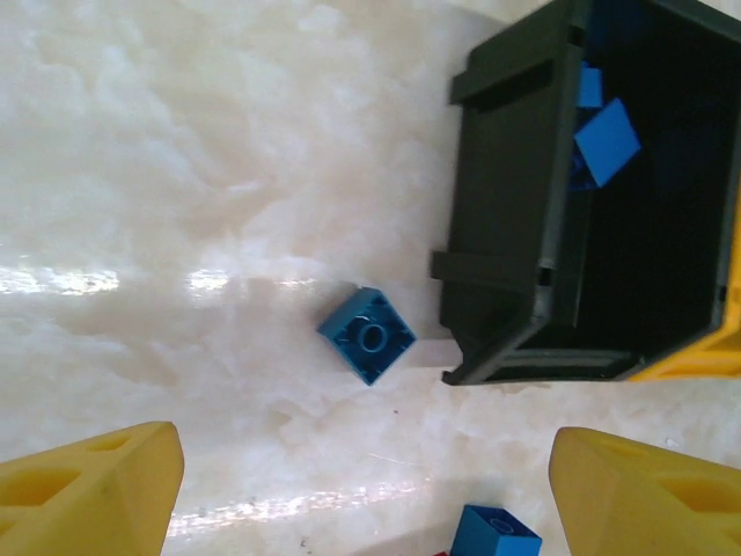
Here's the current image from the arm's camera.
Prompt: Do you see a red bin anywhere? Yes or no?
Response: No

Prompt: Find a blue brick. Give the pixel, then the depth in millimetres. Write "absent" for anything that's not in the picture.
Response: <493, 536>, 239 millimeters

Prompt: Locate a black bin and estimate the distance from the camera (millimetres). Write "absent" for anything that's not in the picture.
Response: <510, 197>, 192 millimeters

